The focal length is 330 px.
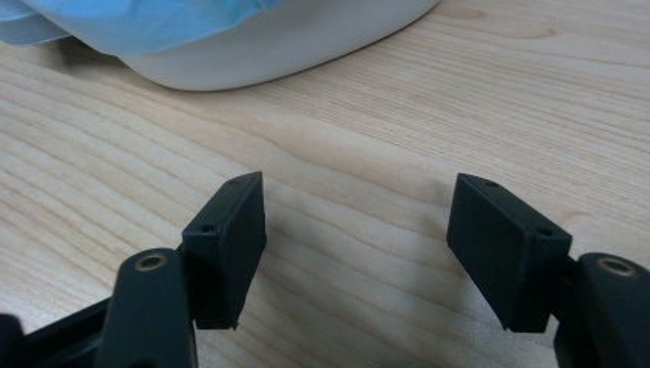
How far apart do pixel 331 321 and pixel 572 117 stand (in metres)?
0.123

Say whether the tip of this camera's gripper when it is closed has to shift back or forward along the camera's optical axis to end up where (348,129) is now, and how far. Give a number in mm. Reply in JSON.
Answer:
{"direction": "forward", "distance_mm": 18}

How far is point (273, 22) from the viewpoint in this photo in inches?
4.23

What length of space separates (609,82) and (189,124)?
0.177m

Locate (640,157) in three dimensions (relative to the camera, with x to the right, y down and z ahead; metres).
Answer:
(0.117, -0.010, 0.123)

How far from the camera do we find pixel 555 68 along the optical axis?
0.146 metres

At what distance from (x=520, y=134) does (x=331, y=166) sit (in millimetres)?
75

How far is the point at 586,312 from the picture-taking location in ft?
0.184

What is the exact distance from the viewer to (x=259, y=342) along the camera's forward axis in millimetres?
93

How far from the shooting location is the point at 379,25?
5.55 inches

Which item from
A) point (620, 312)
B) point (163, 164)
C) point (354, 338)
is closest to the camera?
point (620, 312)

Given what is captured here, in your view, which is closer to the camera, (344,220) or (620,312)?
(620,312)

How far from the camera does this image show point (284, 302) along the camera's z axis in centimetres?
9.9

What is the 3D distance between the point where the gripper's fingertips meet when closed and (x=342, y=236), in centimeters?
1.2

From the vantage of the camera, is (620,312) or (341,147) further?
(341,147)

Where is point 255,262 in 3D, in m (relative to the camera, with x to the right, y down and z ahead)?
(-0.018, 0.021, 0.088)

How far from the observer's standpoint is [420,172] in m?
0.120

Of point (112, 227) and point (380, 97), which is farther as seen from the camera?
point (380, 97)

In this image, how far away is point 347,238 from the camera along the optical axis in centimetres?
10.8

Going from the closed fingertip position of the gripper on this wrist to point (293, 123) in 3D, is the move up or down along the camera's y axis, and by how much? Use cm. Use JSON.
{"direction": "up", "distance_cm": 3.0}

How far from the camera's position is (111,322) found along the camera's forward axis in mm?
49

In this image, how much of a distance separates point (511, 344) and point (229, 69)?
0.415ft

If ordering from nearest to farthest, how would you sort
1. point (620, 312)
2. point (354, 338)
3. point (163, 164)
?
point (620, 312) → point (354, 338) → point (163, 164)

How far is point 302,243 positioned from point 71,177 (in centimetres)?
8.8

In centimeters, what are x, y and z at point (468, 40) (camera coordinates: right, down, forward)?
(6.8, -6.7, 15.6)

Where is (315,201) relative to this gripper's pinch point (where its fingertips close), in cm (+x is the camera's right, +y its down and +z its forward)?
(-1.2, 0.0, 0.2)

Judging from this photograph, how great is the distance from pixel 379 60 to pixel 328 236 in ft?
0.282
